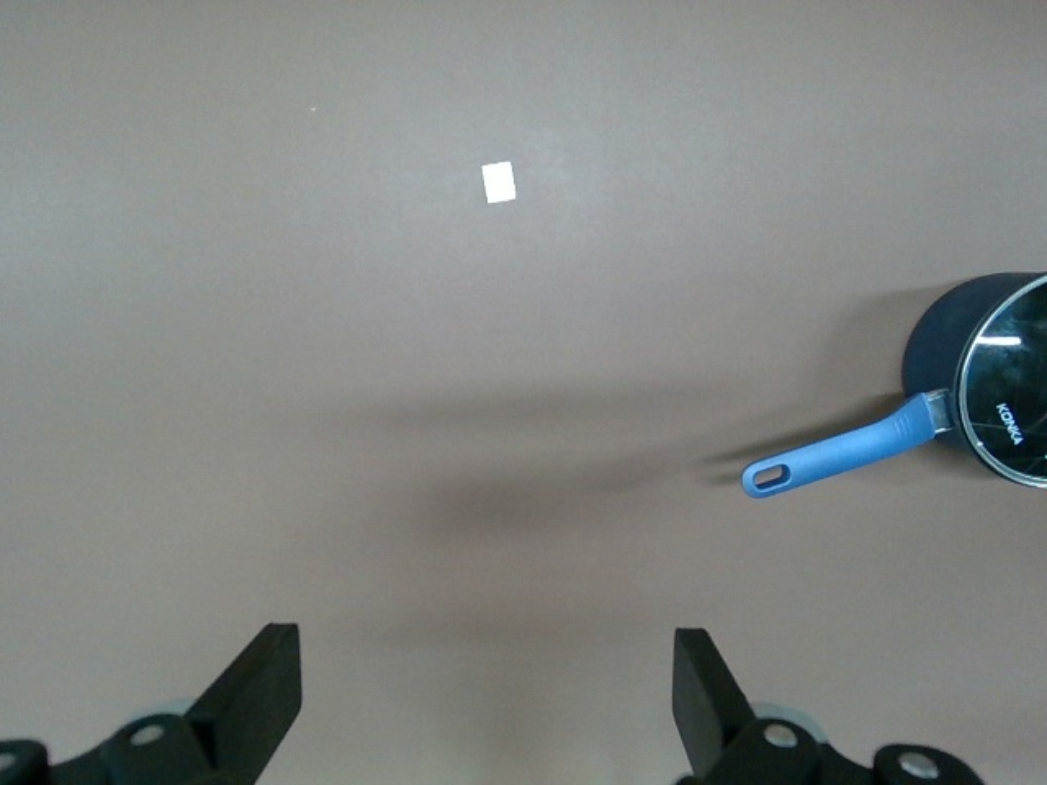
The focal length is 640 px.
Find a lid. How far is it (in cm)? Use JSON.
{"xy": [1005, 367], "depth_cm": 47.2}
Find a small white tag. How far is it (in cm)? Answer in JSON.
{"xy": [499, 183], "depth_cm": 52.5}
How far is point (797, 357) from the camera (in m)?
0.552
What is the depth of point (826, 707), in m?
0.620
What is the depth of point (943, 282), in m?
0.537
